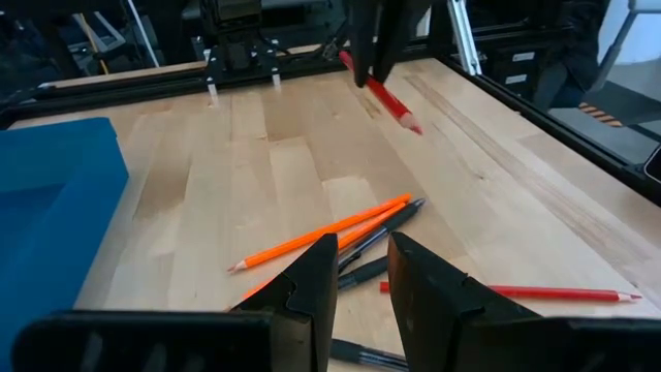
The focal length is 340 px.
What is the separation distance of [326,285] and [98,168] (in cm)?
31.8

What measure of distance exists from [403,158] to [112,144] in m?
0.305

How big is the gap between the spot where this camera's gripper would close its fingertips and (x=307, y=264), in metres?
0.035

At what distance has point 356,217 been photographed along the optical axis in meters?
0.297

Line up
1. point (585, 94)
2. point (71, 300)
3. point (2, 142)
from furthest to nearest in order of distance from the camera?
point (585, 94)
point (2, 142)
point (71, 300)

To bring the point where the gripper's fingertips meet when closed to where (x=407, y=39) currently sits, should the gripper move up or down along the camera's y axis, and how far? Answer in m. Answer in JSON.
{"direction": "up", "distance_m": 0.106}

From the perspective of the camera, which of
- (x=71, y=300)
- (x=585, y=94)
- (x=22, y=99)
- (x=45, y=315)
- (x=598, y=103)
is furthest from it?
(x=598, y=103)

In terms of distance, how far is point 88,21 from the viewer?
7.065 feet

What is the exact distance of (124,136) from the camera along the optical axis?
455 mm

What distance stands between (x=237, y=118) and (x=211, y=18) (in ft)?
0.548

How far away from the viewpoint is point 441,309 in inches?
2.57

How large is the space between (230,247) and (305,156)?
0.479ft

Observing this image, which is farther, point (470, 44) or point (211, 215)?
point (470, 44)

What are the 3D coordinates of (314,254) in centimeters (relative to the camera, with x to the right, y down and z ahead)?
(-0.5, 1.7, 8.5)

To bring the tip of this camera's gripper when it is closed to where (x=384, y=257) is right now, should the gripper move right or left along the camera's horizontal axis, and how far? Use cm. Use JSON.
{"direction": "right", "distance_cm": 2.9}

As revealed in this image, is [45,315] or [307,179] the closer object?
[45,315]

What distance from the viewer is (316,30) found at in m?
0.870

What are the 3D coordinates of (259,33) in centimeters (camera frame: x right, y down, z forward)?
(-12.5, -26.3, 56.3)

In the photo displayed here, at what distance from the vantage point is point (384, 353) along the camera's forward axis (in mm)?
204

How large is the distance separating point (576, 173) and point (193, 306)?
37.3cm

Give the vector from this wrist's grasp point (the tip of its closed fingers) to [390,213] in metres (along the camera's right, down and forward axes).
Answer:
(0.041, 0.002, 0.188)

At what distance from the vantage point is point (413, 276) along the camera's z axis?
80 mm

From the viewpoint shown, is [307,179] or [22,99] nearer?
[307,179]

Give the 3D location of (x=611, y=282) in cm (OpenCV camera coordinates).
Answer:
(19.8, 6.7, 23.6)

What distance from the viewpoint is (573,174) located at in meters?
0.332

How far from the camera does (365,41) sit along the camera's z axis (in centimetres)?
19.2

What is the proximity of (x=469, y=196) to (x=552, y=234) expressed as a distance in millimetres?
73
